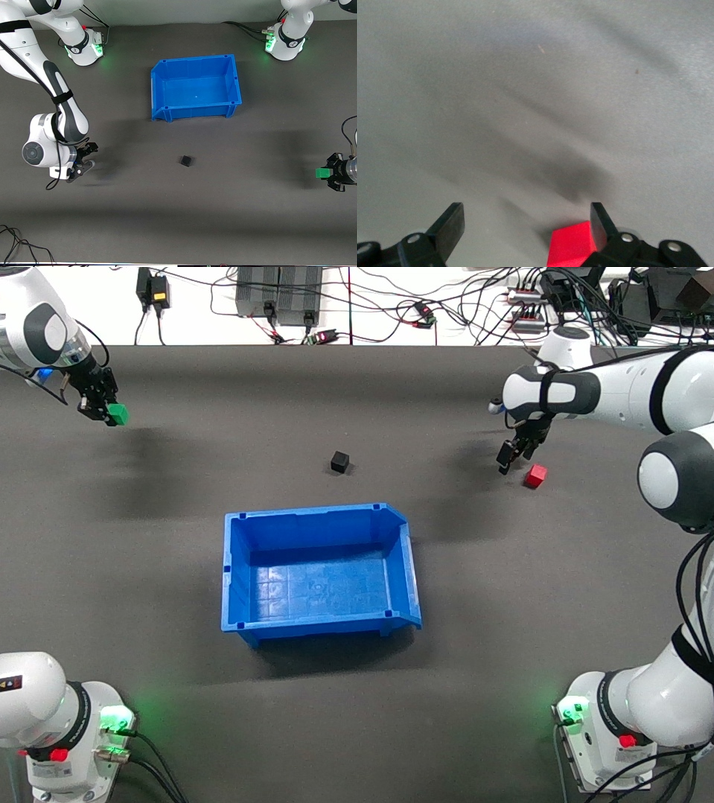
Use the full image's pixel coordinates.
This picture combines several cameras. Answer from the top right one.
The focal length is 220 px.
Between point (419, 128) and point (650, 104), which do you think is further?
point (419, 128)

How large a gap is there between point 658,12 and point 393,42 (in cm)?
18.3

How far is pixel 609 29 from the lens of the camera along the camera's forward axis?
0.13 metres

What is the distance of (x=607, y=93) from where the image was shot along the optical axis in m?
0.14

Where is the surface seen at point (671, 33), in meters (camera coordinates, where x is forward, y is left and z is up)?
(0.127, -0.080, 0.060)

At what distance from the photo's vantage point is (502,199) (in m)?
0.19

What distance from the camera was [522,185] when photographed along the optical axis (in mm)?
180

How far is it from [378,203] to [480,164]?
130 millimetres

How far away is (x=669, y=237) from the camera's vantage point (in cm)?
16.9

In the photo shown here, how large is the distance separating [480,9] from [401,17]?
0.200 feet

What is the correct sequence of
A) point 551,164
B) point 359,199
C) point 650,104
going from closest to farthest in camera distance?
1. point 650,104
2. point 551,164
3. point 359,199

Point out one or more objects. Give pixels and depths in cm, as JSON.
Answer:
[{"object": "red cube", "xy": [569, 244], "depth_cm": 16.1}]

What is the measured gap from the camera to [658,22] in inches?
4.96

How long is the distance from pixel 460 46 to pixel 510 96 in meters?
0.05

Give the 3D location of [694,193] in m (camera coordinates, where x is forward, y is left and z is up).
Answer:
(0.154, -0.114, -0.043)

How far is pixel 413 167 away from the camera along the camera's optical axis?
0.20 metres

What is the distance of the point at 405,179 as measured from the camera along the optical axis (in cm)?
20.1

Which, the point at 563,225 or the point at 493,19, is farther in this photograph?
the point at 563,225
